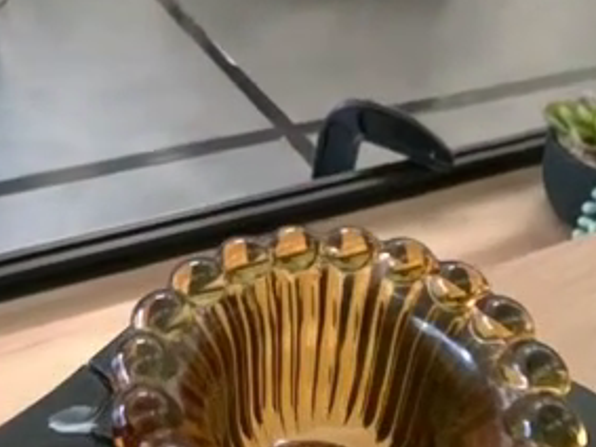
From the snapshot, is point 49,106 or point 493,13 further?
point 493,13

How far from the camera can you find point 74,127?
213.9cm

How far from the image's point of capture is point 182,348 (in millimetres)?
81

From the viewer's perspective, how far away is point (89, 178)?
6.347 ft

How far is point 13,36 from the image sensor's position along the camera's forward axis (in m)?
2.591

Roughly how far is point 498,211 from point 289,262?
0.431 m

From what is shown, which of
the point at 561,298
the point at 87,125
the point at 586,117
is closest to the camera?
the point at 561,298

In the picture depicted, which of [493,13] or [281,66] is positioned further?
[493,13]

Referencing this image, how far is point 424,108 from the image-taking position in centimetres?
248.9

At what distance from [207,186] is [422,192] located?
1.515m

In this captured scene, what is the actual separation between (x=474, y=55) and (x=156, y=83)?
1328mm

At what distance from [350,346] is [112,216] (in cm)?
180.2

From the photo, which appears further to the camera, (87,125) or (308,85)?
(308,85)

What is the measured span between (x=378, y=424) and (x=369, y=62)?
2.729 metres

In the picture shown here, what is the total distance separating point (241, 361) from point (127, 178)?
1939 millimetres

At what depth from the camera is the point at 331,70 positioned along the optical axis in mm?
2638

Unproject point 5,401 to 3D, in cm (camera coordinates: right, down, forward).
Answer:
(-14.2, 8.7, 32.0)

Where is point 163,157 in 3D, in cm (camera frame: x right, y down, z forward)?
(-41.6, -20.3, 206.1)

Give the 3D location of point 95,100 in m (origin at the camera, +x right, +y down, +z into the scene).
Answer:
(-0.698, -0.424, 2.283)

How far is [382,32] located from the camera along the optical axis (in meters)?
2.978

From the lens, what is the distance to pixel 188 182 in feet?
6.467

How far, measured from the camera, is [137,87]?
93.67 inches

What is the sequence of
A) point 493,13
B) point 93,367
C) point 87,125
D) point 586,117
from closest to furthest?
point 93,367 < point 586,117 < point 87,125 < point 493,13
